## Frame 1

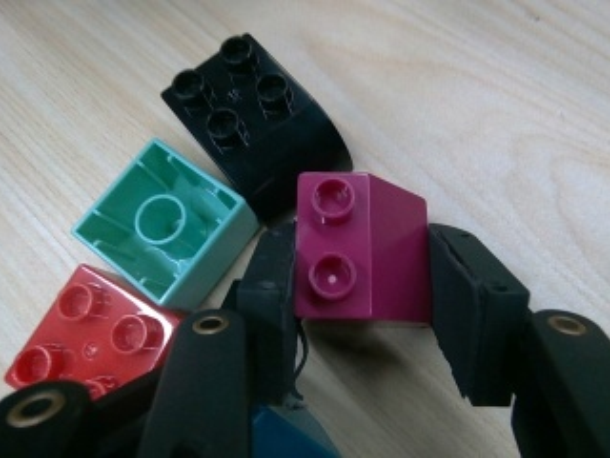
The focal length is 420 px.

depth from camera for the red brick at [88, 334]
0.102 metres

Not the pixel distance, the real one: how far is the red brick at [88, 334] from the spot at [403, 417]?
0.081 metres

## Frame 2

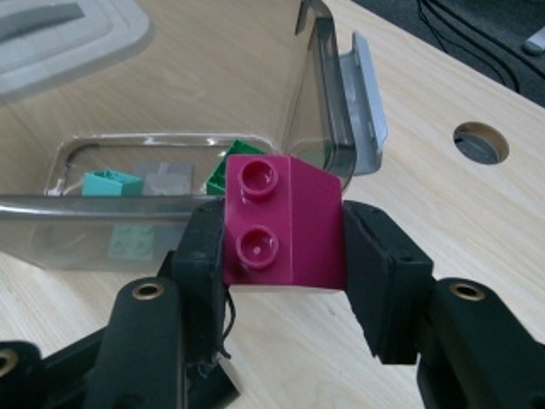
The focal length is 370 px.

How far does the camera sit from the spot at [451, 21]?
1.524 metres

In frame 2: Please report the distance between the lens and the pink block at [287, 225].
0.090 metres

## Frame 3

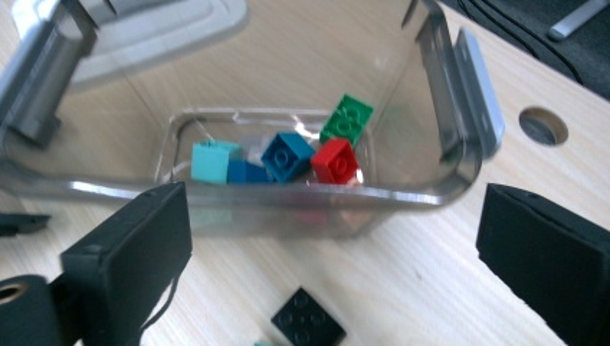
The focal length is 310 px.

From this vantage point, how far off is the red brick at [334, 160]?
0.259 metres

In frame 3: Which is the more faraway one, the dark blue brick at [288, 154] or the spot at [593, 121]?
the spot at [593, 121]

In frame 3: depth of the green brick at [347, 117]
0.287 metres

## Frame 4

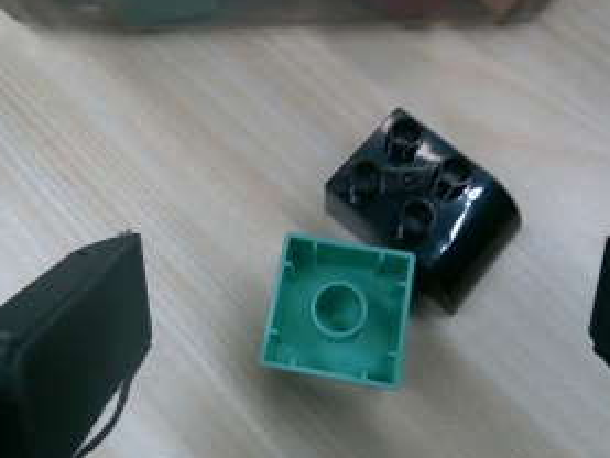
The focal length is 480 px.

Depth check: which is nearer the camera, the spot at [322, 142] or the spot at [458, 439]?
the spot at [458, 439]

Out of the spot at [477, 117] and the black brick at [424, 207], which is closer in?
the black brick at [424, 207]

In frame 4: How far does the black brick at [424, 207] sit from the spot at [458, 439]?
0.061 metres

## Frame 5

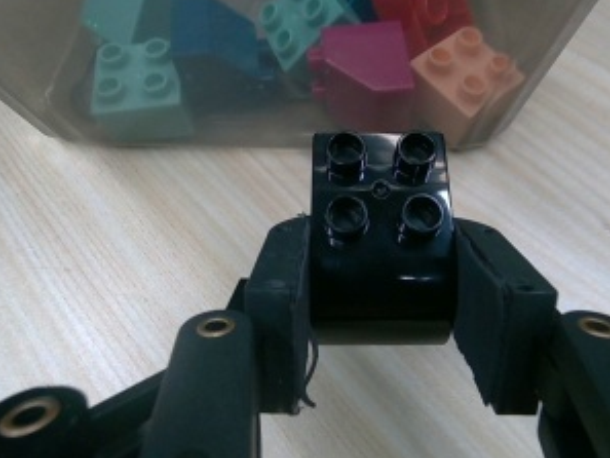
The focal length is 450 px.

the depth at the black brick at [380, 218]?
0.098 metres

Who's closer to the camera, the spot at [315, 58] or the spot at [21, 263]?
the spot at [315, 58]

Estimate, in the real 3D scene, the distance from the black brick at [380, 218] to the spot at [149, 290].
0.097 metres

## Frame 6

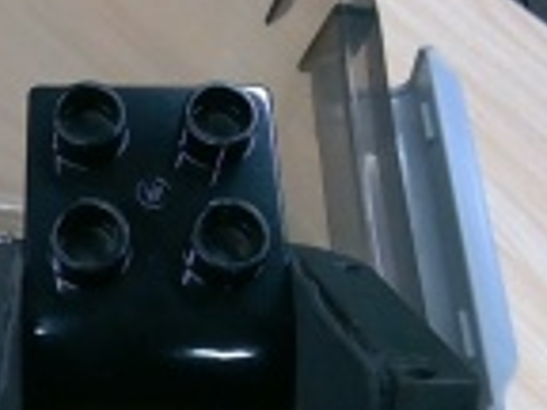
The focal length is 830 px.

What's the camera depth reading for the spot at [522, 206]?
0.363 metres

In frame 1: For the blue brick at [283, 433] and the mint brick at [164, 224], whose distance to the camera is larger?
the mint brick

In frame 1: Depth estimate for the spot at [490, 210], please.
0.118 metres

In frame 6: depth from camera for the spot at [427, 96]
0.206 metres

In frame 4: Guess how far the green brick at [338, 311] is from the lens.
0.121 metres

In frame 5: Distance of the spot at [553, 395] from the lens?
0.066 metres

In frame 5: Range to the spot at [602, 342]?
0.061 metres

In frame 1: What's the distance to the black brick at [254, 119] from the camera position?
0.113 metres

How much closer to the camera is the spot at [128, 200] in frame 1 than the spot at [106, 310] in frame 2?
0.143 metres

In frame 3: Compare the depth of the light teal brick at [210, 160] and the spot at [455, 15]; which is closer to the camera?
the light teal brick at [210, 160]

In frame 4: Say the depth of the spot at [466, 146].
0.148 metres

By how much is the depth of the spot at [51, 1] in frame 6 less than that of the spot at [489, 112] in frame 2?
0.148 metres

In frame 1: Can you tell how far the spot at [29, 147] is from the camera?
0.143 metres

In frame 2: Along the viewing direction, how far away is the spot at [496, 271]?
0.290 metres

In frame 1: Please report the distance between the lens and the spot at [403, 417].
0.106 metres

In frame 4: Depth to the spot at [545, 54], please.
0.157 metres

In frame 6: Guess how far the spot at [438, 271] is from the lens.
0.184 metres

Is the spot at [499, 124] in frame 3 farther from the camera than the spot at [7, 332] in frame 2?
no

